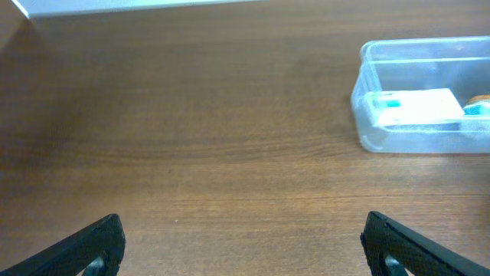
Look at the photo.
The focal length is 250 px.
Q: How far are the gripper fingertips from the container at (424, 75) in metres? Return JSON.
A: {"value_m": 0.421}
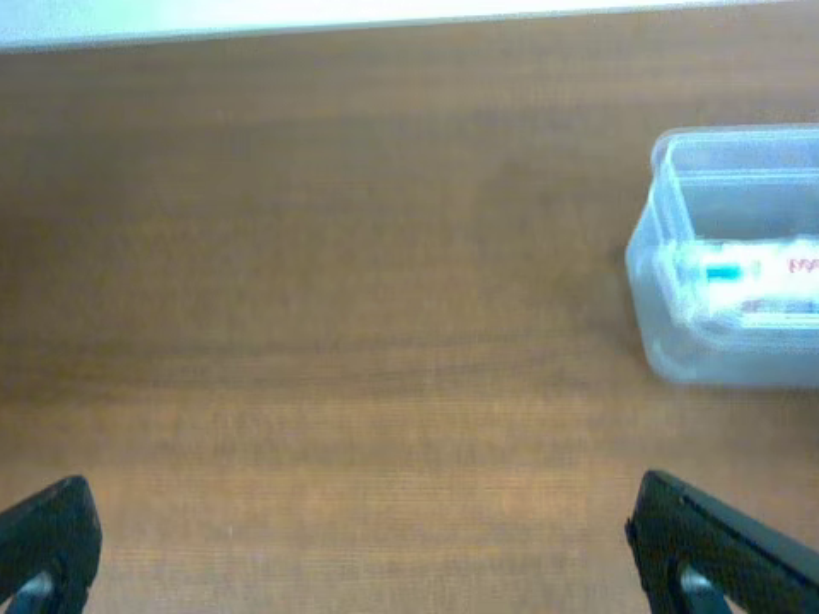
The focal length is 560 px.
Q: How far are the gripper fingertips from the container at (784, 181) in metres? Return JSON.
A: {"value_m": 0.393}
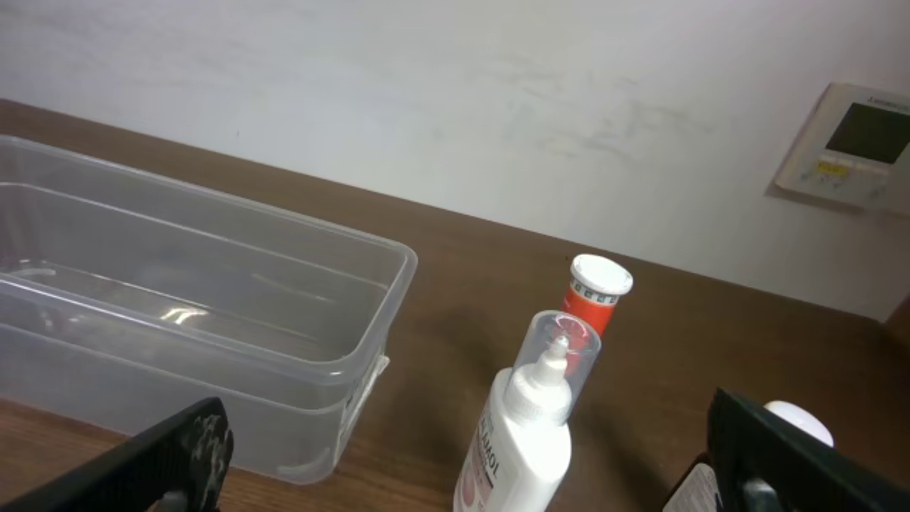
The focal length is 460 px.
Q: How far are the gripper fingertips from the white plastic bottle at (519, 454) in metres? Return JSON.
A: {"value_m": 0.112}
